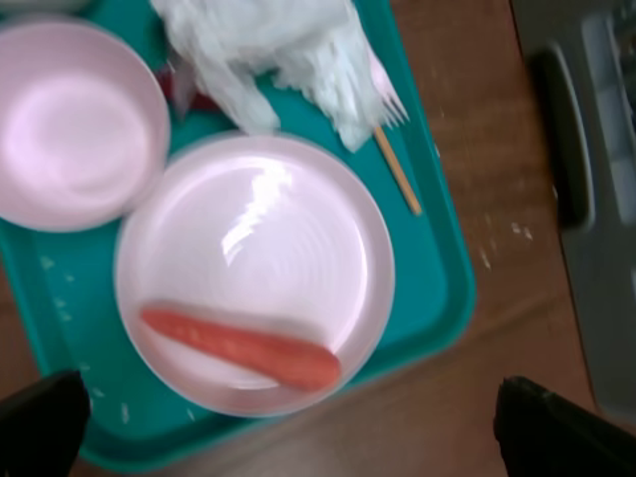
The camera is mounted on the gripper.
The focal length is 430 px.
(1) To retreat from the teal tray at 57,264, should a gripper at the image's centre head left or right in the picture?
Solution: Right
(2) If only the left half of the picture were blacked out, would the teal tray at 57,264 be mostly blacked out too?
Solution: Yes
